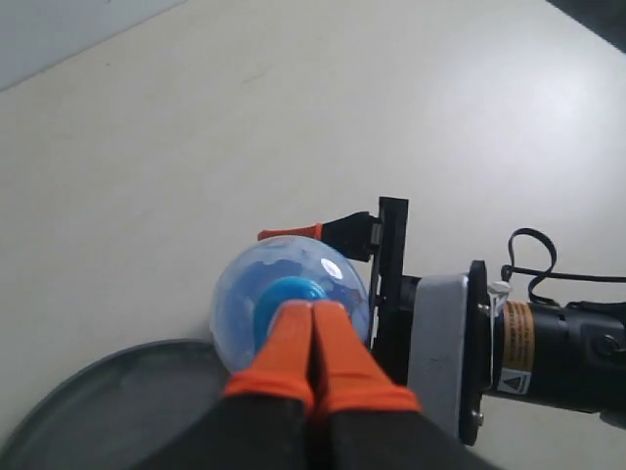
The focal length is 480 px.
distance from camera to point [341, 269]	25.1 cm.
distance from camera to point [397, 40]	62.5 cm.
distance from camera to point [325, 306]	11.3 cm.
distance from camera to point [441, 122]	56.9 cm.
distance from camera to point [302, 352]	9.1 cm.
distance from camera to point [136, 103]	51.1 cm.
